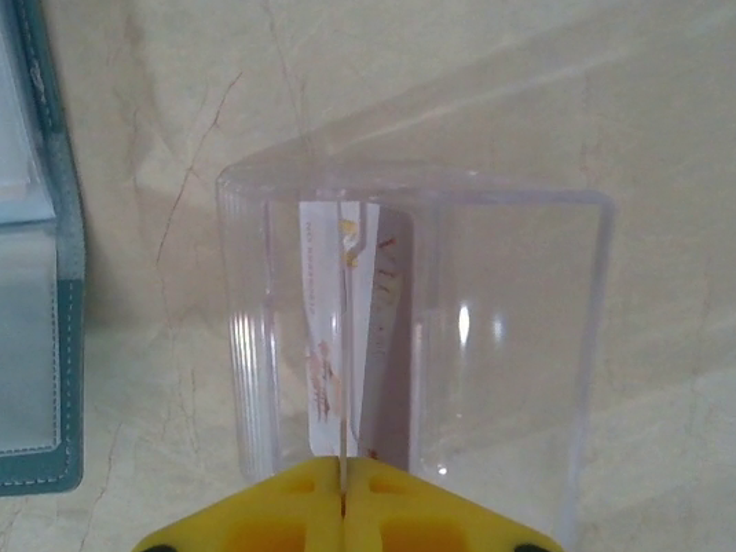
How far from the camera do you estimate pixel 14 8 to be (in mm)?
134

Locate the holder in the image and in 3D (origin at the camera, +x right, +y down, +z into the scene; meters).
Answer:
(70, 340), at (-0.085, 0.018, 0.148)

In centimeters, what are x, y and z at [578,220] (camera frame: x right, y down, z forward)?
(6.4, -1.7, 16.9)

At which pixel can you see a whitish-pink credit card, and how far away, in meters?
[329,326], 0.164 meters

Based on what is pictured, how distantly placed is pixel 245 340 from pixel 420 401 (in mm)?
61

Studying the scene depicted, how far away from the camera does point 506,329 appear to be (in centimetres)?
17.7

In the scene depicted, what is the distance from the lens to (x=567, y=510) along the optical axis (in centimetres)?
19.9

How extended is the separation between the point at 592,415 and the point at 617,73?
110 mm

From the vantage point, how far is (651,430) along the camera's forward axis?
193 millimetres

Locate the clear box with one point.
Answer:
[506, 340]

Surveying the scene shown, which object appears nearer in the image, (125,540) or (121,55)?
(121,55)

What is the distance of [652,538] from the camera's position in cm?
20.6

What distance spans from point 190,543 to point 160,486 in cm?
13.5

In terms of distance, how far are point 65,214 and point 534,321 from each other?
0.480 ft

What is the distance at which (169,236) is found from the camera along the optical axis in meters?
0.158

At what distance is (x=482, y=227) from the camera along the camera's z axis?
16.6 centimetres

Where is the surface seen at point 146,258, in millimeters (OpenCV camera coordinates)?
(-67, -5, 159)

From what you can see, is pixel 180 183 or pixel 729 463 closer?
pixel 180 183

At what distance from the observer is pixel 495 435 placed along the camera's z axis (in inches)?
7.37

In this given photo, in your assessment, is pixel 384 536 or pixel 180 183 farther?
pixel 180 183
